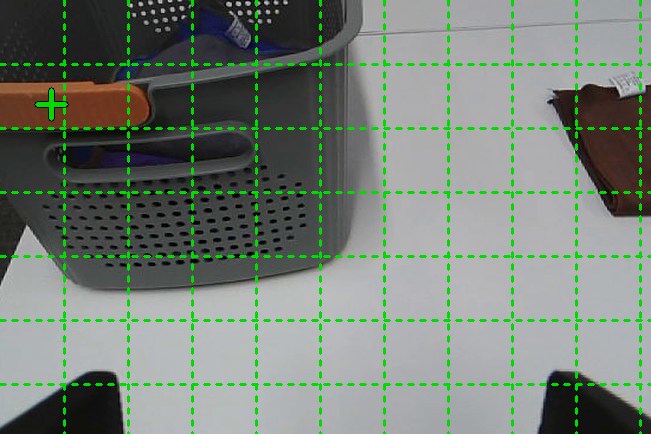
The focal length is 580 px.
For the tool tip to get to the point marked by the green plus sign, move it 143 millimetres to the left, 38 millimetres up and 215 millimetres forward.
